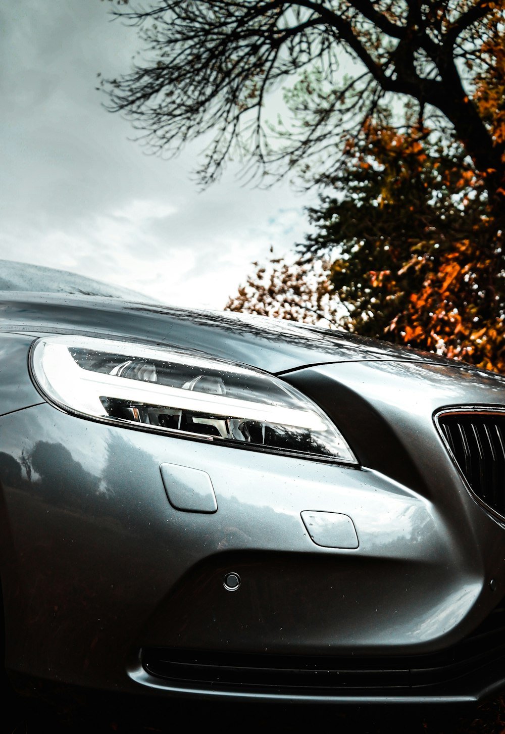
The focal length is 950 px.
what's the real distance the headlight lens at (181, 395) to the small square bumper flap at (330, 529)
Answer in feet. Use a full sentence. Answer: In the real scene, the headlight lens at (181, 395) and the small square bumper flap at (330, 529) are separated by 1.1 feet, point to point.
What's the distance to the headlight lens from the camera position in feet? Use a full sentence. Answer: The camera is separated from the headlight lens by 5.1 feet.
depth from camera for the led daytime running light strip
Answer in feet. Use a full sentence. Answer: Along the camera's viewing axis, the led daytime running light strip is 5.0 feet out.
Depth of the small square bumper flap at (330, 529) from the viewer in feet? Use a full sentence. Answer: Judging by eye, the small square bumper flap at (330, 529) is 4.7 feet from the camera.
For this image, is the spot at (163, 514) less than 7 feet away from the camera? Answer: yes
